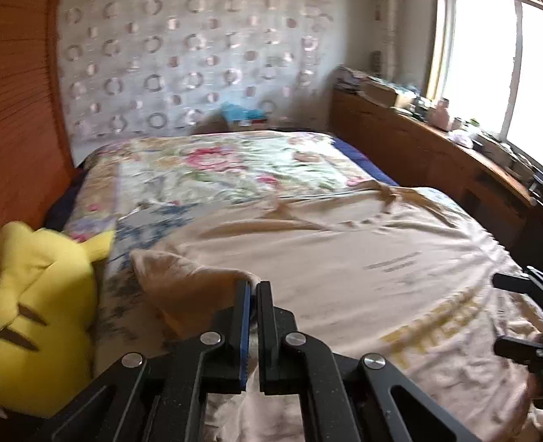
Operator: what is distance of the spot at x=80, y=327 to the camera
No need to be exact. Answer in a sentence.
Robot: It's 32 centimetres away.
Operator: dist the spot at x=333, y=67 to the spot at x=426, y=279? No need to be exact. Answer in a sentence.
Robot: The distance is about 222 centimetres.
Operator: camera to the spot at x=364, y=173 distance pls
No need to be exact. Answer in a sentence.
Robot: Its depth is about 115 centimetres.
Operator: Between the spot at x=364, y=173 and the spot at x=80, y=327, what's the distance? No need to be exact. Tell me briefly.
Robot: roughly 121 centimetres
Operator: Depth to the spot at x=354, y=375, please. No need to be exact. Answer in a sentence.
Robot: I'd say 6 centimetres.
